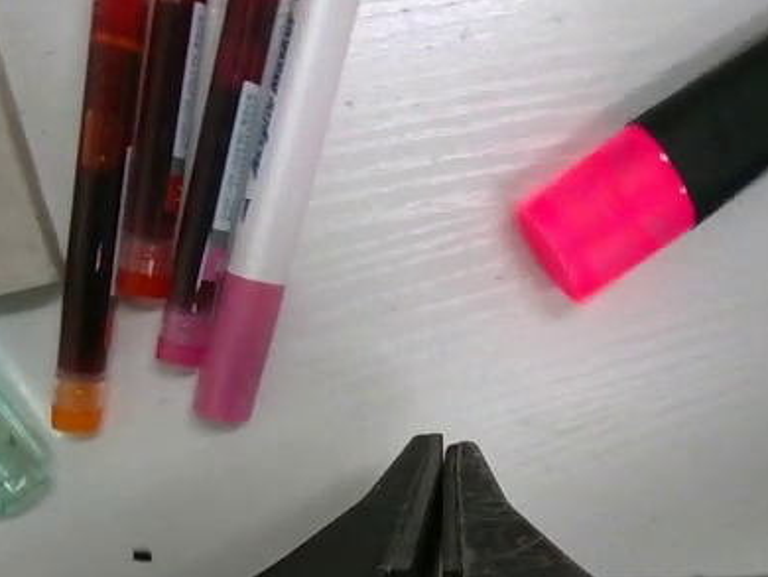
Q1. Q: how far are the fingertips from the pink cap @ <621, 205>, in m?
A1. From the fingertips, the distance to the pink cap @ <621, 205> comes to 0.067 m.

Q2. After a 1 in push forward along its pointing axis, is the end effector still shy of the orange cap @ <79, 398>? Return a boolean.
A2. false

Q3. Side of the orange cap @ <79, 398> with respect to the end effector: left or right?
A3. Relative to the end effector, the orange cap @ <79, 398> falls on the left.

